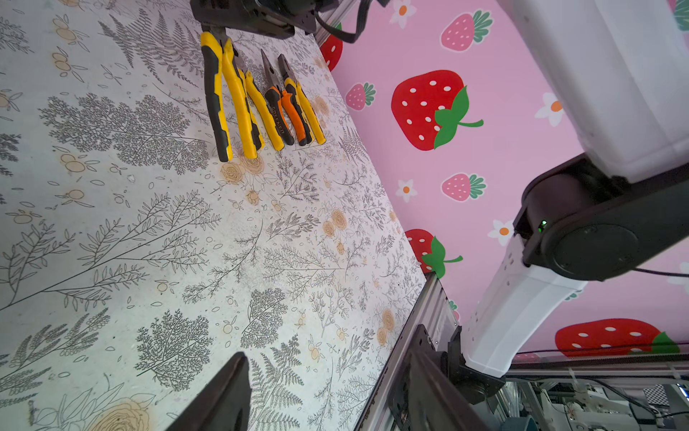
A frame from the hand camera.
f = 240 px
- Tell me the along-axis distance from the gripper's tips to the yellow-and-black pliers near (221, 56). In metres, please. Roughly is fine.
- 0.23 metres.
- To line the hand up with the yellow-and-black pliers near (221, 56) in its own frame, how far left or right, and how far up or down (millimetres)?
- 118 millimetres left, 120 millimetres up.
